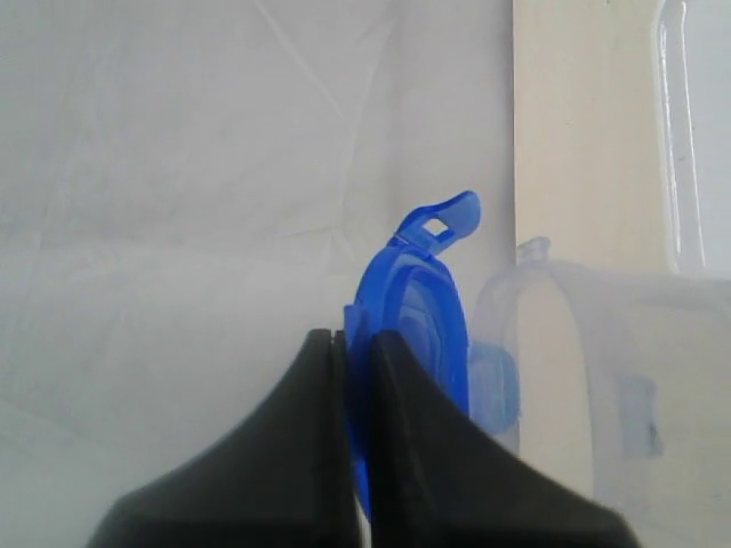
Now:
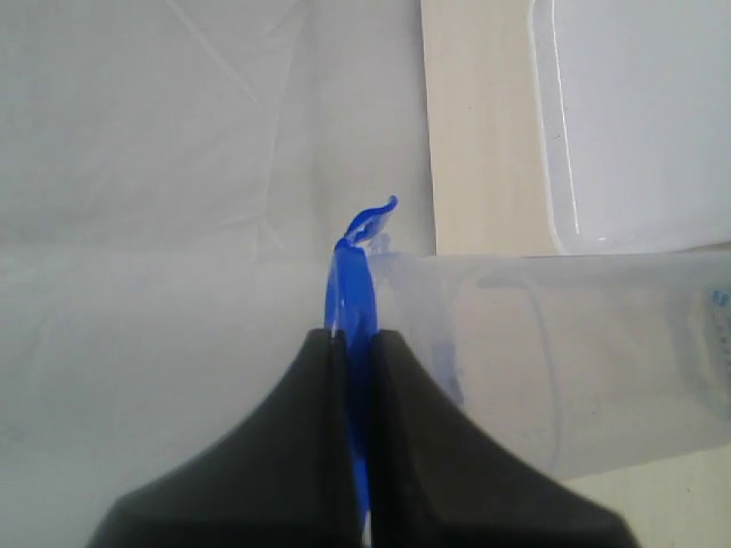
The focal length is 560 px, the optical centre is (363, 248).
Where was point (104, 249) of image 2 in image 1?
[178, 249]
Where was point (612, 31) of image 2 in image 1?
out of view
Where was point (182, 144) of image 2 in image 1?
[260, 148]
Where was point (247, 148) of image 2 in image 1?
[325, 155]
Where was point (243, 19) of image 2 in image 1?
[329, 25]
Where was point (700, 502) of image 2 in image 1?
out of view
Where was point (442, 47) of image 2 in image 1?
[537, 58]
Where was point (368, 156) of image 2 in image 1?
[448, 169]
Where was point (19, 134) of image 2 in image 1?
[105, 130]
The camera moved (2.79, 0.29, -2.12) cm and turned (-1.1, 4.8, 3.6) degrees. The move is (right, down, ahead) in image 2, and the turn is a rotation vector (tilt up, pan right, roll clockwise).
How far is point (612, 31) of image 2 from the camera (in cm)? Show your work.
Same point in image 1: out of view, so can't triangulate
Estimated depth ≈ 30.8 cm
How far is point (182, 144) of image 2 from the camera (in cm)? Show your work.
Same point in image 1: (260, 148)
Lens distortion: small
Corrected for the turn = (260, 148) rotated by (1.1, -4.8, -3.6) degrees = (204, 143)
Parallax in x = 204 - 182 = 22 px
Pixels from centre = 204 - 363 = -159 px
Depth = (focal length × move right - pixels from centre × move ahead) / parallax = (560 × 2.79 - (-159) × (-2.12)) / 22 = (1562.4 - 337.08) / 22 = 1225.32 / 22 = 55.7 cm
